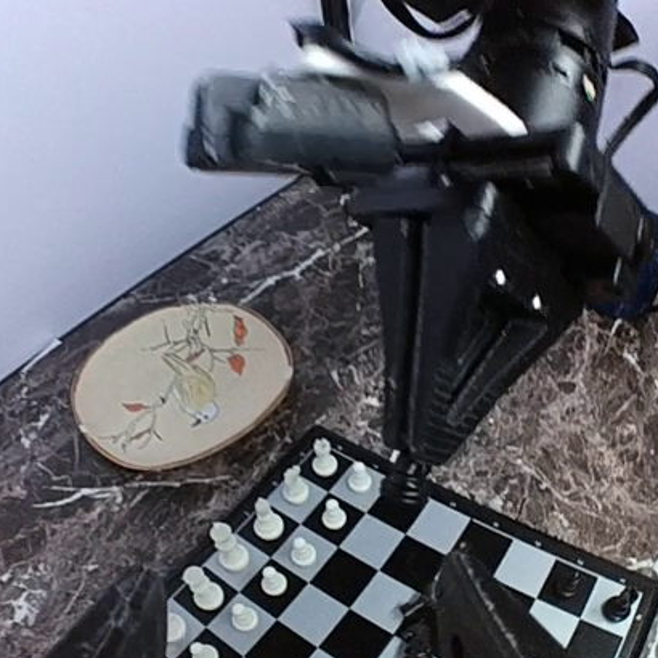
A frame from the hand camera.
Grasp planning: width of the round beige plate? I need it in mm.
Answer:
193
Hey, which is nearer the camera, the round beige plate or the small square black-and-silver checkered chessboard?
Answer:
small square black-and-silver checkered chessboard
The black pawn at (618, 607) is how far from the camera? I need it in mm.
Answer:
250
